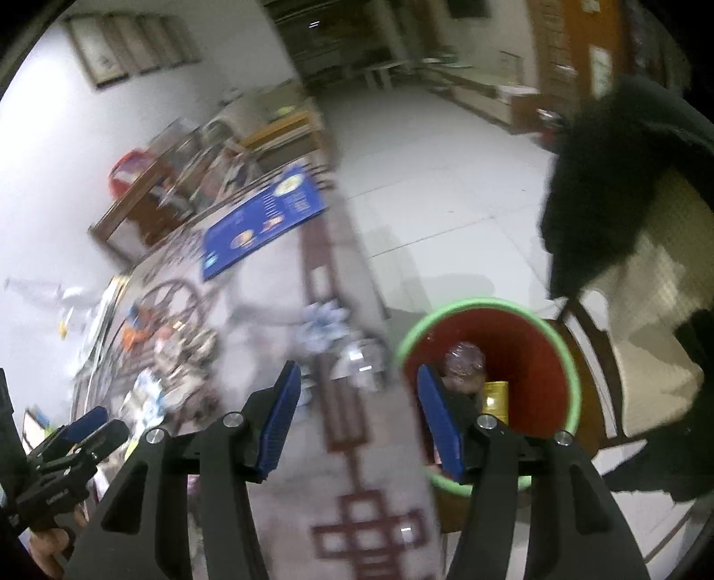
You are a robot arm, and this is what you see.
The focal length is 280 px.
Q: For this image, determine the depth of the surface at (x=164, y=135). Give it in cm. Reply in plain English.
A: The depth of the surface at (x=164, y=135) is 107.6 cm.
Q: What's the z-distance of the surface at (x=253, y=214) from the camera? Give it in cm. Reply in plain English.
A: The surface at (x=253, y=214) is at a depth of 49.6 cm.
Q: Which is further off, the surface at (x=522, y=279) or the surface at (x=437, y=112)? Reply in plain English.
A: Ranking the surface at (x=522, y=279) and the surface at (x=437, y=112) by depth, the farther comes out as the surface at (x=437, y=112).
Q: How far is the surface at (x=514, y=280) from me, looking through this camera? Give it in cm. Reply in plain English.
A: Relative to the camera, the surface at (x=514, y=280) sits at a depth of 106.4 cm.
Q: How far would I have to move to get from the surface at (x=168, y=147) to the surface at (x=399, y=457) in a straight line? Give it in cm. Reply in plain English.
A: The surface at (x=399, y=457) lies at a distance from the surface at (x=168, y=147) of about 173.3 cm.
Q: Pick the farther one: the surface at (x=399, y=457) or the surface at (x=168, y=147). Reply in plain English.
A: Ranking the surface at (x=399, y=457) and the surface at (x=168, y=147) by depth, the farther comes out as the surface at (x=168, y=147).
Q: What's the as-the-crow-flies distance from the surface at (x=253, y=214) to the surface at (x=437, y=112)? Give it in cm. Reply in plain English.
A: A string stretched from the surface at (x=253, y=214) to the surface at (x=437, y=112) would measure 272.6 cm.
